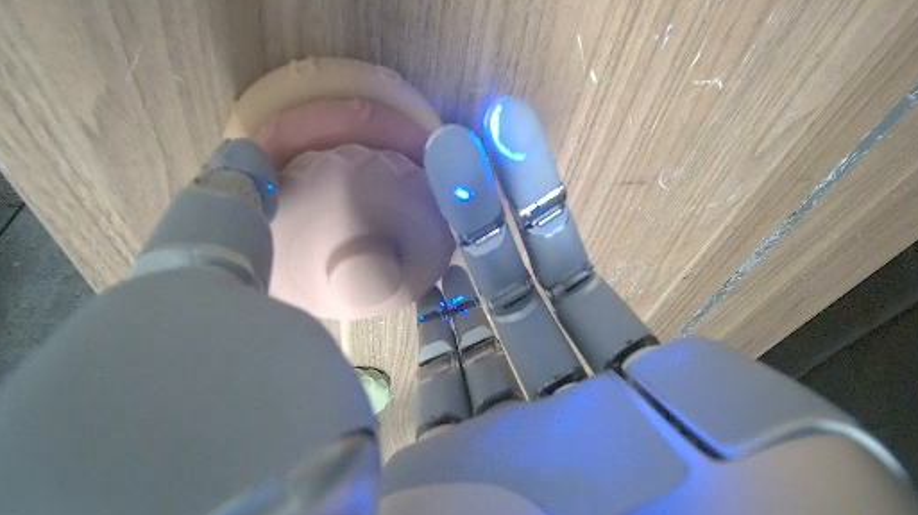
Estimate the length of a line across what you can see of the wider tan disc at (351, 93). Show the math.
Real span: about 6.1 cm
Edge pixels: (237, 99), (417, 91)
Span in the image = sqrt((417 - 237)^2 + (99 - 91)^2) = 180 px
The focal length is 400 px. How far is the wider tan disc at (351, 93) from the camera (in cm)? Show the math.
Distance = focal length * real span / span in the image = 400 * 6.1 / 180 = 13.6 cm
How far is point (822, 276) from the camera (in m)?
0.439
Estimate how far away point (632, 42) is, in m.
0.171
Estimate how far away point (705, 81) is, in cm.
19.8
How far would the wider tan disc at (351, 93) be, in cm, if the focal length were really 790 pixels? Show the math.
Distance = focal length * real span / span in the image = 790 * 6.1 / 180 = 26.8 cm
